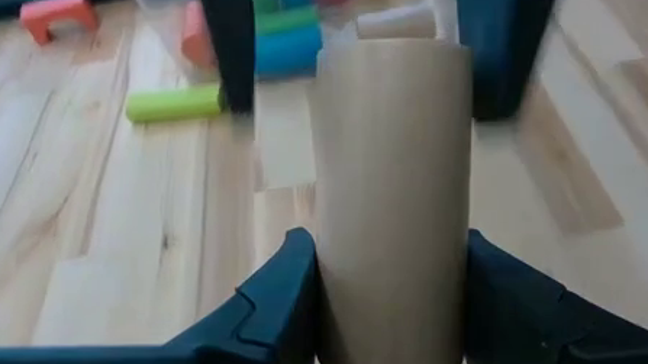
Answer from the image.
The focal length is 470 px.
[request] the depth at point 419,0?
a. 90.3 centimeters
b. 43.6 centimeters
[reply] b
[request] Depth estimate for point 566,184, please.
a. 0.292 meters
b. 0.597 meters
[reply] a
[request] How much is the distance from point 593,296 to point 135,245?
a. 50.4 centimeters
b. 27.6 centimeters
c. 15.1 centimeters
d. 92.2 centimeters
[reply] b
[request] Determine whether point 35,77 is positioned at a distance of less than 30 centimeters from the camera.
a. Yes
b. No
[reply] b
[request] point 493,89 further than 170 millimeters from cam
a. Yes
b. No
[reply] b
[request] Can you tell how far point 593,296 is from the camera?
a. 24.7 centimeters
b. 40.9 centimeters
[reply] a
